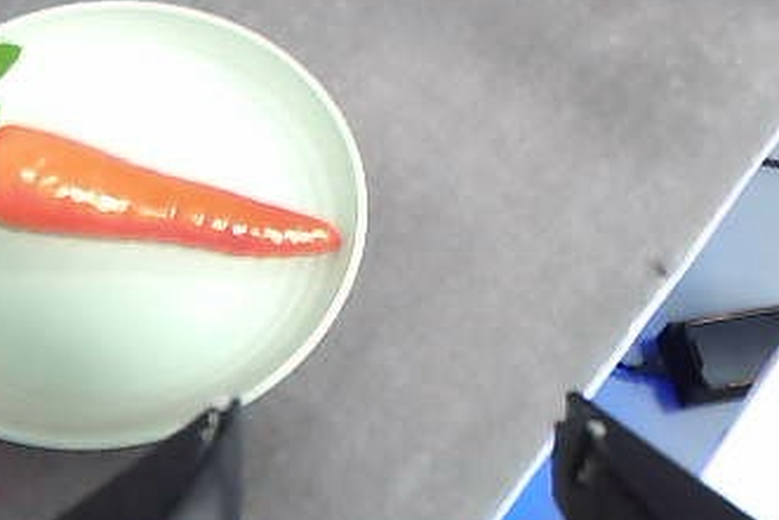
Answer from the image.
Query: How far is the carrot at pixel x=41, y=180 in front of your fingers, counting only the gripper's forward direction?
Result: 277 mm
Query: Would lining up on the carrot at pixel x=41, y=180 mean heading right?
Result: no
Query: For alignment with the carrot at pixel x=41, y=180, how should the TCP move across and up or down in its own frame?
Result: left 139 mm, down 60 mm
